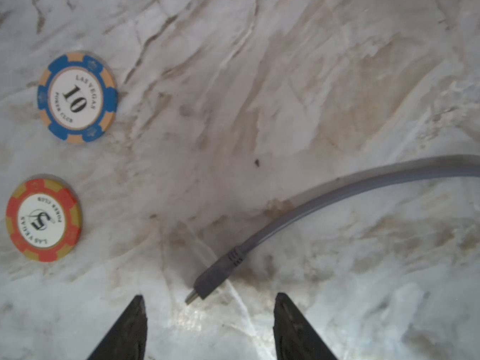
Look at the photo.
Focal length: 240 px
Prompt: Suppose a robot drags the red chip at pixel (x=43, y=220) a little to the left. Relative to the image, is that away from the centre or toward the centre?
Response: away from the centre

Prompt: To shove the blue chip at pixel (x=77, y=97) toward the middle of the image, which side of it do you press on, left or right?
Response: left

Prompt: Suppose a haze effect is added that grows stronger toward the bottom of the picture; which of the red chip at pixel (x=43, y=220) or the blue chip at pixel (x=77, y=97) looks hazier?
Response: the red chip

